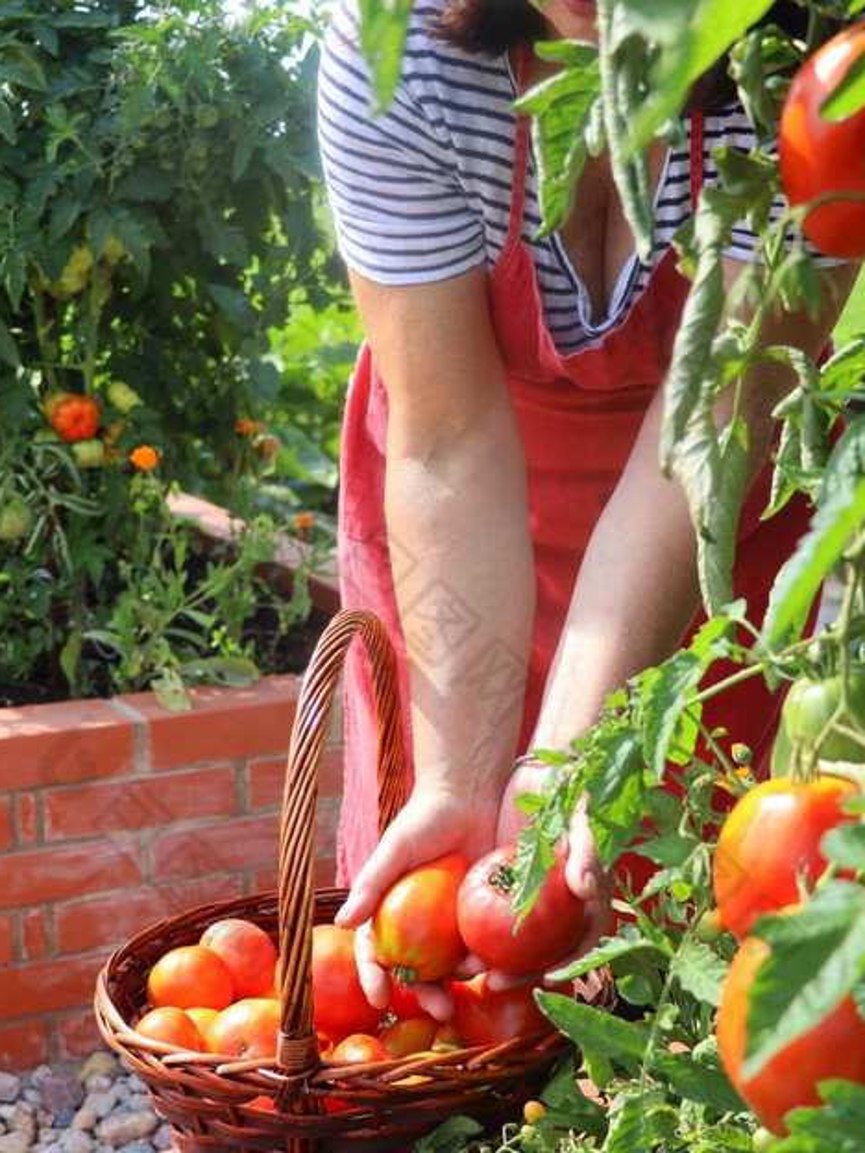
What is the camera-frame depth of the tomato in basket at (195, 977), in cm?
116.0
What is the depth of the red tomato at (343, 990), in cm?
111.9
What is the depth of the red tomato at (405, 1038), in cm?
108.2
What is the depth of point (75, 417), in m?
2.303
